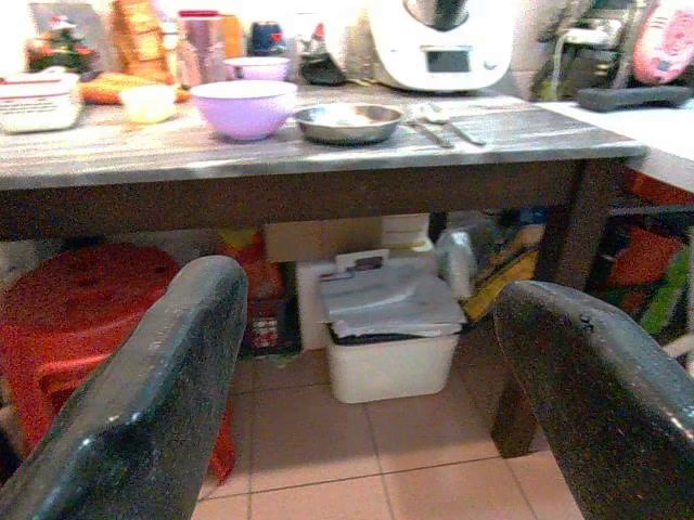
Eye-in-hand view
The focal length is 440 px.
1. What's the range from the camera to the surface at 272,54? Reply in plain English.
Looking through the camera, the surface at 272,54 is about 102.7 cm away.
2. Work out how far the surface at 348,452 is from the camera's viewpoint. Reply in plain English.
The z-distance from the camera to the surface at 348,452 is 100.5 cm.
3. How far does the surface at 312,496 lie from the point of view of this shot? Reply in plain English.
Along the camera's viewing axis, the surface at 312,496 is 91.7 cm out.
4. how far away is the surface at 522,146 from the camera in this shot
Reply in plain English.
In camera coordinates, the surface at 522,146 has a depth of 58.3 cm.
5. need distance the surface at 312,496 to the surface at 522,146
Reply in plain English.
In the real scene, the surface at 312,496 and the surface at 522,146 are separated by 79.0 cm, point to point.
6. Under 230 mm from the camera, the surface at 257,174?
no
